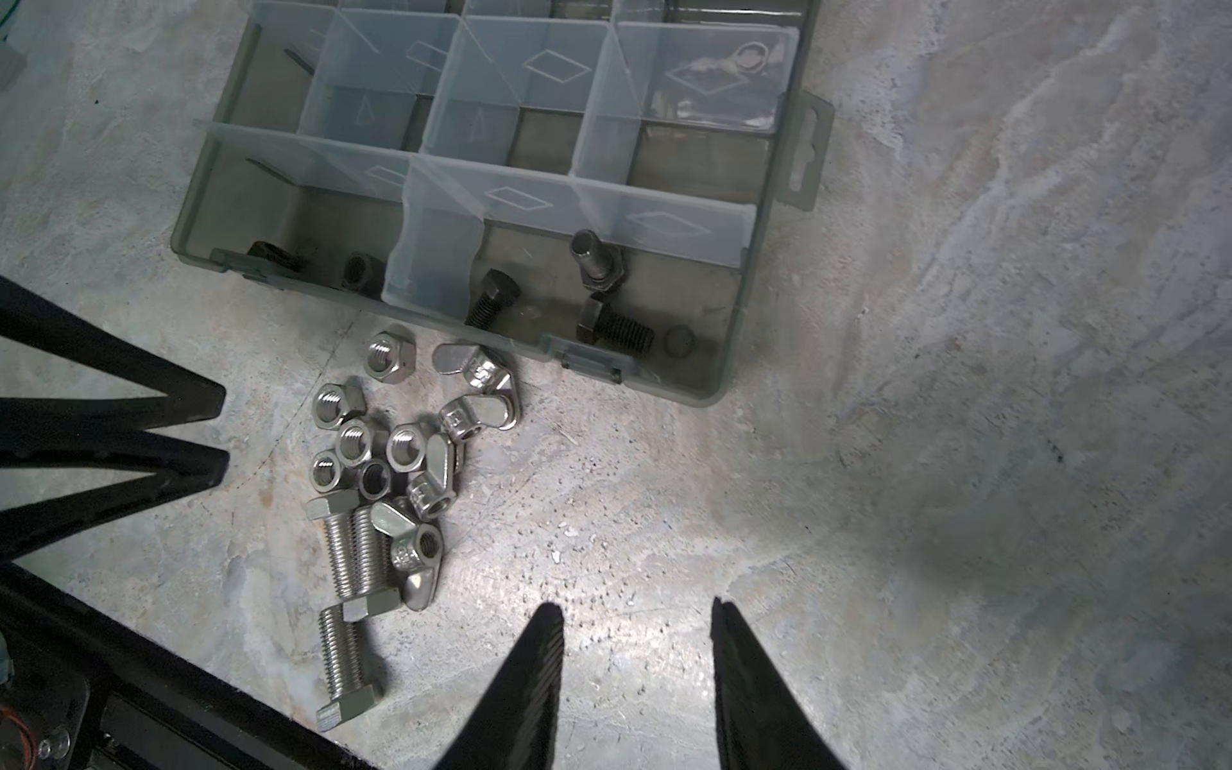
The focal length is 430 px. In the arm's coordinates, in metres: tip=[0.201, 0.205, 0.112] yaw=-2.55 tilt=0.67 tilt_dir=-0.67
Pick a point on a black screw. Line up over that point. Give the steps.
Black screw: pixel (600, 325)
Spot straight below the gripper: (683, 538)
Offset right in the image ≈ -0.032 m
Offset up in the image ≈ 0.090 m
Image right, in the arm's axes = (cos(yaw), sin(yaw)) = (cos(-2.55), sin(-2.55)) = (-0.830, -0.558)
Image up, in the arm's axes = (-sin(yaw), cos(yaw)) = (0.558, -0.830)
Move = offset right × image right + offset up × image up = -0.032 × (-0.830, -0.558) + 0.090 × (0.558, -0.830) = (0.077, -0.057) m
Goal = tip + move = (0.201, 0.205) + (0.077, -0.057) = (0.278, 0.148) m
Length of the move = √(0.077² + (-0.057)²) = 0.096 m
Already lined up (within 0.02 m)? 0.096 ≥ 0.02, so no
